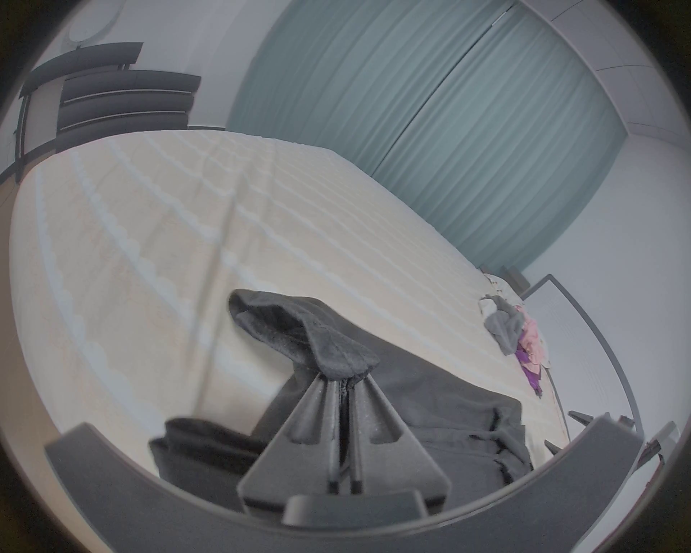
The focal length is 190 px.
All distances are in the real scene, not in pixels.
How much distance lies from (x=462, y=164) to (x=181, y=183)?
5.491 feet

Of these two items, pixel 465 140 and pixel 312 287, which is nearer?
pixel 312 287

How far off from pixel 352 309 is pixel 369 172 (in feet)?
4.840

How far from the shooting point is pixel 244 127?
1.404m

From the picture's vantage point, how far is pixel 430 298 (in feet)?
1.242

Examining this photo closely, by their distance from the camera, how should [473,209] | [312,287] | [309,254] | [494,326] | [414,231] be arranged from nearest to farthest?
[312,287] < [309,254] < [494,326] < [414,231] < [473,209]

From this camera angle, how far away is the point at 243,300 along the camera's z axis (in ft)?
0.451

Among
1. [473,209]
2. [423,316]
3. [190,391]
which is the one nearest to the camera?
[190,391]

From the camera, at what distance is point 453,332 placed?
1.121 feet

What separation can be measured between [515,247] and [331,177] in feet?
5.956

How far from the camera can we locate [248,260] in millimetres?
186

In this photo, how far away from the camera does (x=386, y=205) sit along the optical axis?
0.752 m

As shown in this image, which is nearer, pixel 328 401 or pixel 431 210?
pixel 328 401

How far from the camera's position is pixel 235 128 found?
142.2cm

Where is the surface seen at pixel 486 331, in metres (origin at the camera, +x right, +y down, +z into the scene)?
(0.428, 0.164, 0.469)

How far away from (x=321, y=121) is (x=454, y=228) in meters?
1.435

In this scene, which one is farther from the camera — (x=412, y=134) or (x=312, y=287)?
(x=412, y=134)

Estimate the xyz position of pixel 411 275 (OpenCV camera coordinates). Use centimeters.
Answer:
(14.7, -0.4, 39.9)

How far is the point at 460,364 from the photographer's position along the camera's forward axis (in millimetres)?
279

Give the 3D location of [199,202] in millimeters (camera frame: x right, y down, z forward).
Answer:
(-185, -95, 191)

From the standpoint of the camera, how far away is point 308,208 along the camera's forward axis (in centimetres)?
33.8

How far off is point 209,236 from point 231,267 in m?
0.047

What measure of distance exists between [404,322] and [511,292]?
4.275 ft
